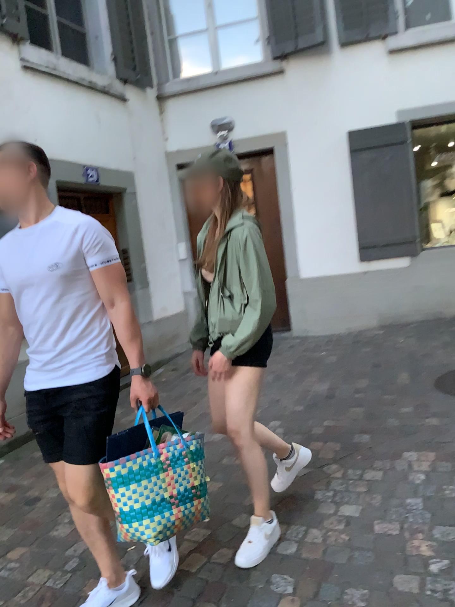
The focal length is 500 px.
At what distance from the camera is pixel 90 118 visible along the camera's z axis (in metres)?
4.65

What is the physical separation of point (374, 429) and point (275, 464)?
2.87 feet

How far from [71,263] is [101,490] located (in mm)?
823

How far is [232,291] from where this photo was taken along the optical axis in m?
2.02

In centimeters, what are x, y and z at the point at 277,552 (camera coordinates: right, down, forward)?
(21, 107, 210)

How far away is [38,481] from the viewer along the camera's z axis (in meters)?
3.14

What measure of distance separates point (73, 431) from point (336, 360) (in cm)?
317

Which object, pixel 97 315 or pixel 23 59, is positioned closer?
pixel 97 315

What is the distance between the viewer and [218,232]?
2.08 meters

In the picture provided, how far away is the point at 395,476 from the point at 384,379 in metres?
1.49

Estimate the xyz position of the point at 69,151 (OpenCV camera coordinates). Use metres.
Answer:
(-1.37, -1.26, 4.40)

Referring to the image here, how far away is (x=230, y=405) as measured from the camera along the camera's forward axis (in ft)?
6.84

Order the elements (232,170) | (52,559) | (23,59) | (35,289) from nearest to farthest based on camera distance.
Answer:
1. (35,289)
2. (232,170)
3. (52,559)
4. (23,59)

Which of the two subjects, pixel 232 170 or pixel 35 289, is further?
pixel 232 170

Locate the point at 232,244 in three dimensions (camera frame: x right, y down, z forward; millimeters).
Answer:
(23, -208, 1996)

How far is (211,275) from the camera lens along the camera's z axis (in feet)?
7.02

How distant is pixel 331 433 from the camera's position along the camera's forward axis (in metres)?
3.13

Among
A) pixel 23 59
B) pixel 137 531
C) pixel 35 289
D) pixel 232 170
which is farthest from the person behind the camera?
pixel 23 59

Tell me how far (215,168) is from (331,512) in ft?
5.30

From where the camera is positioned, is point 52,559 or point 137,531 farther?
point 52,559

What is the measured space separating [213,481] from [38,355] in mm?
1025

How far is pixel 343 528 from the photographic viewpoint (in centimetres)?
217

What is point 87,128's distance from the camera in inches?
181
